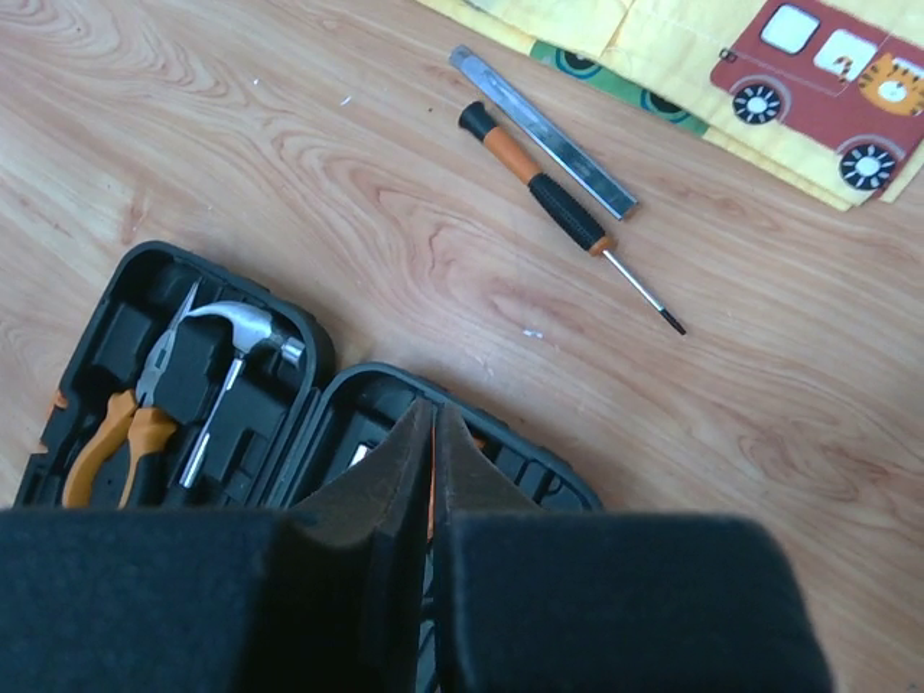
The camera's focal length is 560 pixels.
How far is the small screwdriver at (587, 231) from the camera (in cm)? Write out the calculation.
Actual size ~ 14.1 cm
Endpoints: (465, 109), (682, 325)
Apparent size = sqrt((682 - 465)**2 + (325 - 109)**2) = 306 px
Depth = focal length * actual size / apparent size = 560 * 14.1 / 306 = 25.8 cm
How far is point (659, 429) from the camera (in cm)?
24.3
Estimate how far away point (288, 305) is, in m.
0.271
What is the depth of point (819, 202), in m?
0.229
